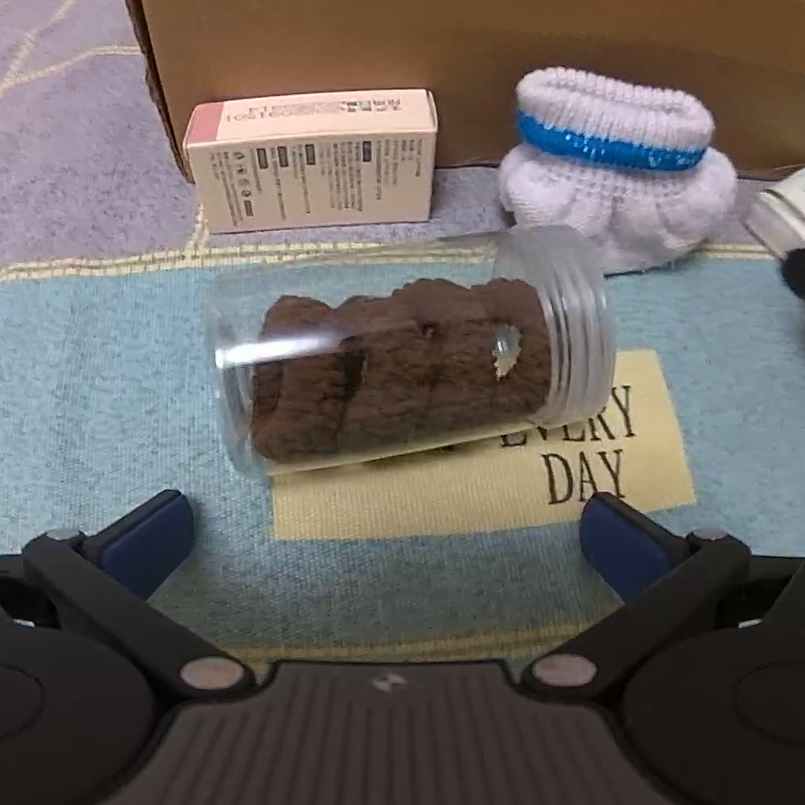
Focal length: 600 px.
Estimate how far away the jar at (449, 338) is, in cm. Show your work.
Real size: about 9.0 cm
Edges: (217, 378), (608, 312)
Size in pixels = sqrt((608 - 217)^2 + (378 - 312)^2) = 397 px
Distance from the camera = focal length * real size / size in pixels = 600 * 9.0 / 397 = 13.6 cm
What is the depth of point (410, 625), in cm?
13.4
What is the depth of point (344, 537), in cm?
14.6
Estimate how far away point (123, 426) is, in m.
0.16
